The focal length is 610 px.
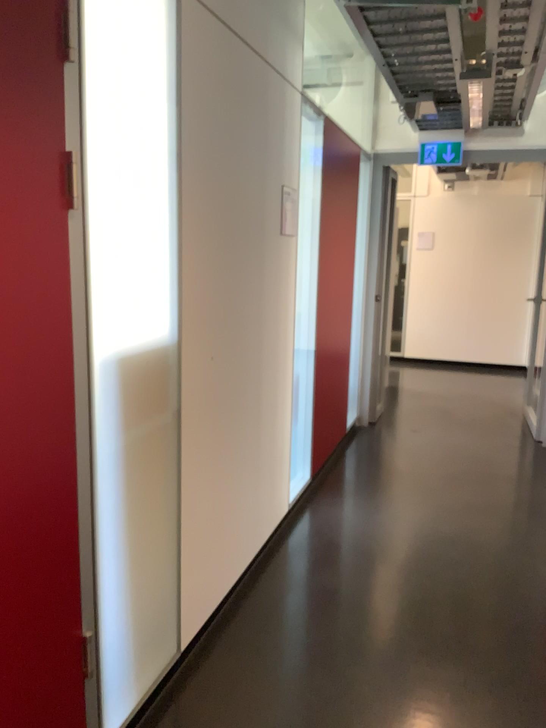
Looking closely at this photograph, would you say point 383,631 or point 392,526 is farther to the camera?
point 392,526

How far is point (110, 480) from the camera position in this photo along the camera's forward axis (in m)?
1.60

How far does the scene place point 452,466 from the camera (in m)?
4.14

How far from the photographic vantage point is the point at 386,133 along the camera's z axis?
4.72 meters

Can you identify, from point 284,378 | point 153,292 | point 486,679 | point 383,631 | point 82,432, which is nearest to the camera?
point 82,432

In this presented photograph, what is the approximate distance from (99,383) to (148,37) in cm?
91

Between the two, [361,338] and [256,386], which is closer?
[256,386]

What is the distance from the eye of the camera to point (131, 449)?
1691mm

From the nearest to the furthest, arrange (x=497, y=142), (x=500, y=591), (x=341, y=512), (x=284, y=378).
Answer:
(x=500, y=591)
(x=284, y=378)
(x=341, y=512)
(x=497, y=142)

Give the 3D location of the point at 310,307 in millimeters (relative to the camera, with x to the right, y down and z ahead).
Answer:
(201, -307, 3436)

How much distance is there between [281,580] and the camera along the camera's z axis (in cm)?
269

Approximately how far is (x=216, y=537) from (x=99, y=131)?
1511mm

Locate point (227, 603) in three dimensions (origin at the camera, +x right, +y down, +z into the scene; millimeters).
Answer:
(-189, 977, 2482)

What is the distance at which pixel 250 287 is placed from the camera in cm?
247

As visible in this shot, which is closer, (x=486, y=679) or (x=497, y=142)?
(x=486, y=679)

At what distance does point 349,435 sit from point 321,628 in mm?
2591

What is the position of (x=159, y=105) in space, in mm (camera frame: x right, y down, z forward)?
(-319, -712, 1697)

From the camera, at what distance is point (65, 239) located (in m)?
1.33

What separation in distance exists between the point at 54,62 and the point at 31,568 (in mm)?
1056

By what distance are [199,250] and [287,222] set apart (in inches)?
39.9

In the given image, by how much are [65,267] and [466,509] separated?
283 cm

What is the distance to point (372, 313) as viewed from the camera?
197 inches

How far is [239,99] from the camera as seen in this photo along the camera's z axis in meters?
2.20
